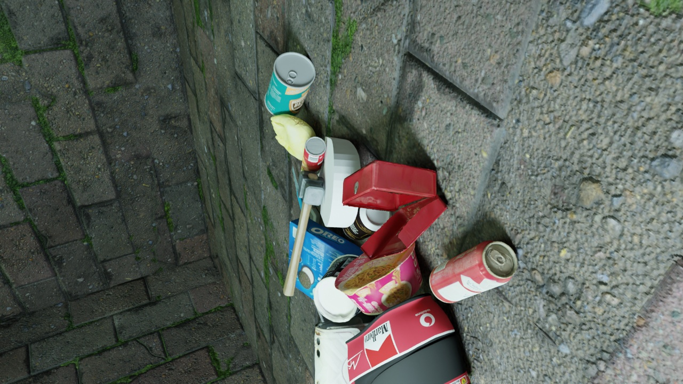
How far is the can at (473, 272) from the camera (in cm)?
76.7
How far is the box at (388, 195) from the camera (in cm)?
86.9
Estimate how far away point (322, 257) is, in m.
1.238
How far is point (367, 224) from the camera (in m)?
1.013
